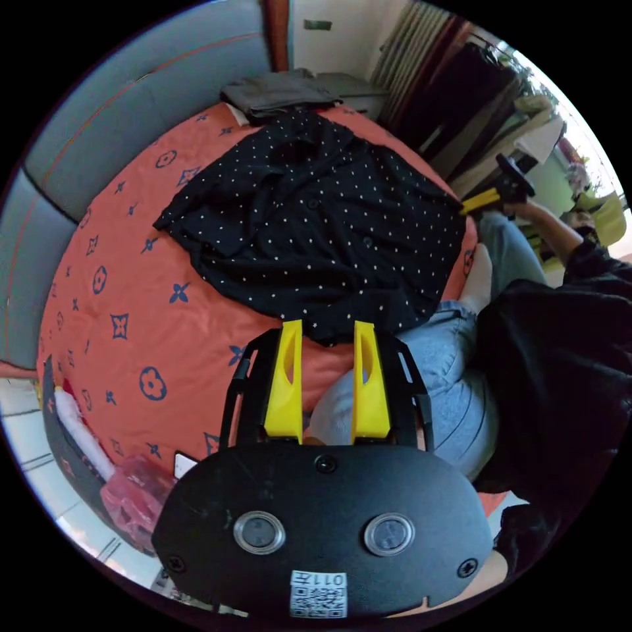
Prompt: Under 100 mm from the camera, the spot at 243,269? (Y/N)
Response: N

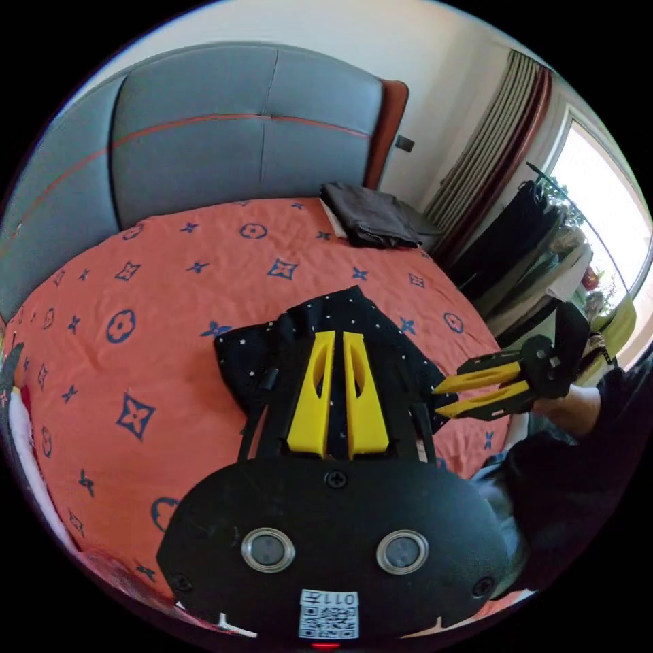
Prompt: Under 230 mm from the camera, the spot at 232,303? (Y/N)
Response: N

